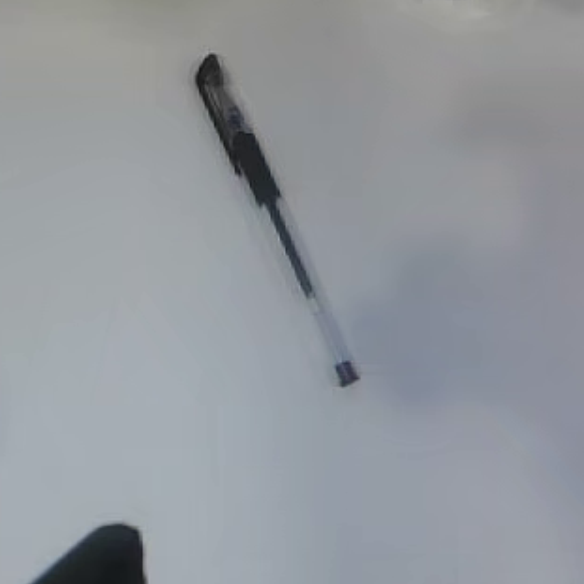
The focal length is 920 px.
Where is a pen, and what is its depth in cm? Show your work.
Position in the image: (226, 117)
Endpoints: (202, 63), (354, 381)
Apparent span = sqrt((354 - 202)**2 + (381 - 63)**2) = 352 px
Real span ~ 14.9 cm
Depth = focal length * real span / apparent span = 920 * 14.9 / 352 = 38.9 cm
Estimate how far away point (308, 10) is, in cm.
40.8
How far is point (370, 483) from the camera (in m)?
0.36
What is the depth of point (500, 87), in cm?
41.3
